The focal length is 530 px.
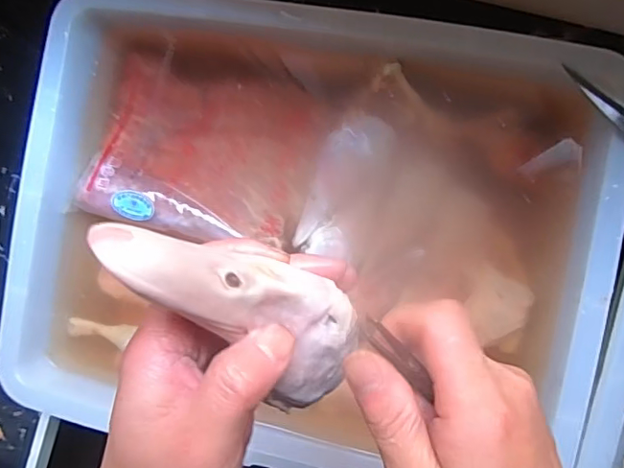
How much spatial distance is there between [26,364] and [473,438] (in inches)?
17.22

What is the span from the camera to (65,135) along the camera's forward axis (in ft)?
1.590

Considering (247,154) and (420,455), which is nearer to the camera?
(420,455)

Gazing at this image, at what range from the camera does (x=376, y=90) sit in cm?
46.5

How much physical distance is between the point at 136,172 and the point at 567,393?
0.412 meters

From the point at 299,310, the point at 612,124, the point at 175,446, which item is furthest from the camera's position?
the point at 612,124

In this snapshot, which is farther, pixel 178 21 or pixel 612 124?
pixel 178 21

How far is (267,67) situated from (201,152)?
0.101 m

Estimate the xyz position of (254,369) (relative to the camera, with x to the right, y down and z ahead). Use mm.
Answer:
(-21, 51, 201)

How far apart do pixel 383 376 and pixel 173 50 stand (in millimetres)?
398

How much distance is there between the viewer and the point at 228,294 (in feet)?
0.655

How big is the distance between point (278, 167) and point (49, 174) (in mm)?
203

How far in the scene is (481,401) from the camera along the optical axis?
19.8cm

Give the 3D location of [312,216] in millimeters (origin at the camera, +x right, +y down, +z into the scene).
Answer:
(1, -16, 478)

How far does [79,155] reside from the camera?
49.9cm

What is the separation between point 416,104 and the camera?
18.88 inches

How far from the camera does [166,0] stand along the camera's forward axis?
478 mm

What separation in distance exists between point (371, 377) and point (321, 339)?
0.029 metres

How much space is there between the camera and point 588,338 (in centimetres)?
40.0

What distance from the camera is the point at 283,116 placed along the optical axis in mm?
505

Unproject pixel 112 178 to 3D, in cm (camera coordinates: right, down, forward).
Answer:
(-18.5, -5.1, 50.2)

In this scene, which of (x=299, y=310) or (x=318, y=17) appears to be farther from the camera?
(x=318, y=17)

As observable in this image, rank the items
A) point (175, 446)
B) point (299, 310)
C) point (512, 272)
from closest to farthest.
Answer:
point (175, 446) → point (299, 310) → point (512, 272)
